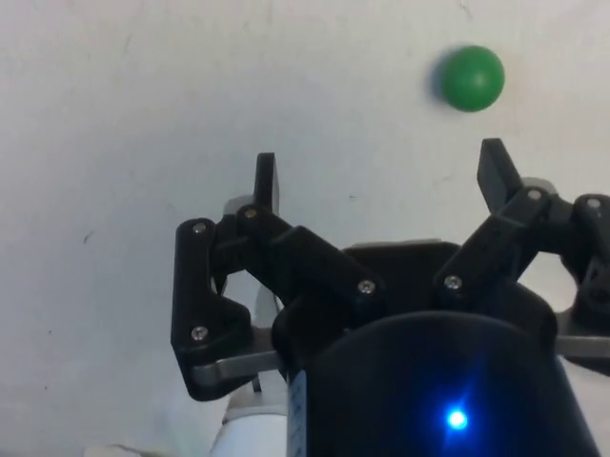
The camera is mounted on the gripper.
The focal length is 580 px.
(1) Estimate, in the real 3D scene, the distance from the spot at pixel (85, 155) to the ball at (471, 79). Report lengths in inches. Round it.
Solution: 11 inches
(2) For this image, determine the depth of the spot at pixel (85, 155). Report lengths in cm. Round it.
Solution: 45 centimetres
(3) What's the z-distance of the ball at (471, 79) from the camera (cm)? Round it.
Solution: 38 centimetres
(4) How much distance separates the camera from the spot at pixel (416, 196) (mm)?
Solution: 479 millimetres
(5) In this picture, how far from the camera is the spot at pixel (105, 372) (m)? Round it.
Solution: 0.60 metres
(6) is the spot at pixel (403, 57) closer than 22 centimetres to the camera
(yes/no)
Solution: no
